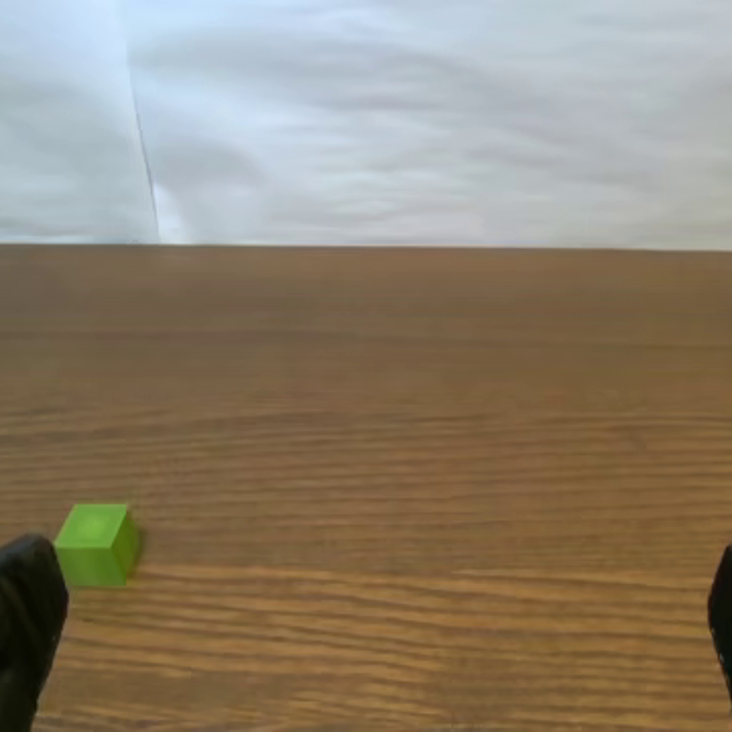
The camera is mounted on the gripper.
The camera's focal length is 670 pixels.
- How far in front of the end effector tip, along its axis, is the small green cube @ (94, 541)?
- 5.7in
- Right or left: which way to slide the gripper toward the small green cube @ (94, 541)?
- Left
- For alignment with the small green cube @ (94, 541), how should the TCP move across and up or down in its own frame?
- Left 5.1in / down 5.0in
